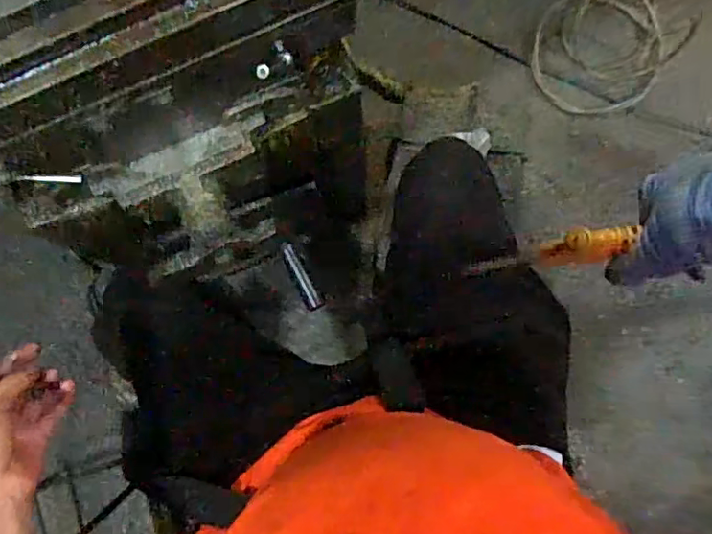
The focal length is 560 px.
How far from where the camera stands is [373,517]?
28.9 centimetres

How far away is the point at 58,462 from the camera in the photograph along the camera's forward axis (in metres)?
0.424

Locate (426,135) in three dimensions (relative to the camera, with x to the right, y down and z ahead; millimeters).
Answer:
(132, -250, 1087)

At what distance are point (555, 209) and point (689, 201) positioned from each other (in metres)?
0.959

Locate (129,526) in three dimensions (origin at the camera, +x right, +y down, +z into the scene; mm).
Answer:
(-193, 221, 453)

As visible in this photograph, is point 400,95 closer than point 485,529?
No

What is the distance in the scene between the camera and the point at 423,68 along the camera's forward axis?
4.628ft

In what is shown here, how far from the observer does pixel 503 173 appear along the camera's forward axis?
3.595ft

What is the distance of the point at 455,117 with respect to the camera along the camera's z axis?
3.663 ft

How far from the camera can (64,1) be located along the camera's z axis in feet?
1.225

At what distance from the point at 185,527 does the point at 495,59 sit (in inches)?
48.83

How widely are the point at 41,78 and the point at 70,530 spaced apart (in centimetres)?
34.3

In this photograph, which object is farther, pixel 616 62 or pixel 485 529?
pixel 616 62

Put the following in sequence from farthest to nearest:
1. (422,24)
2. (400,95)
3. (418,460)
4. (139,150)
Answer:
(422,24)
(400,95)
(139,150)
(418,460)

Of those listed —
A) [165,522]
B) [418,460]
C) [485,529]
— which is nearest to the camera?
[485,529]

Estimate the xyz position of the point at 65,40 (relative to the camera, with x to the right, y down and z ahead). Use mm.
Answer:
(-209, -162, 385)

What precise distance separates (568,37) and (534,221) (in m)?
0.416

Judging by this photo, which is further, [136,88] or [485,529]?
[136,88]

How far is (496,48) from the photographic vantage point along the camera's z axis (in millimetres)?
1350

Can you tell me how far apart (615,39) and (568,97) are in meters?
0.141

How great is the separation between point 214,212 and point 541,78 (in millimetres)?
1006

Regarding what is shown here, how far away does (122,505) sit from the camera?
456 millimetres

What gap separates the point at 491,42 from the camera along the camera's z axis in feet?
4.434
